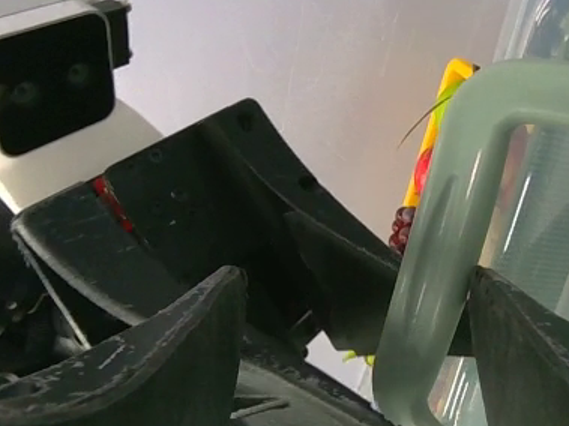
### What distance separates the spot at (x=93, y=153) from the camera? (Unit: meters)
around 0.209 m

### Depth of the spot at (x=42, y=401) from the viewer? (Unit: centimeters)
around 7.0 cm

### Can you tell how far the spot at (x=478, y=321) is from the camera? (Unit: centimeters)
around 13.0 cm

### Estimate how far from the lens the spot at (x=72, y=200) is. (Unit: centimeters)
around 17.7 cm

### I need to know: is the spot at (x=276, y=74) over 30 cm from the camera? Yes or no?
yes

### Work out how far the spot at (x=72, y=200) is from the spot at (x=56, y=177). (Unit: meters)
around 0.029 m

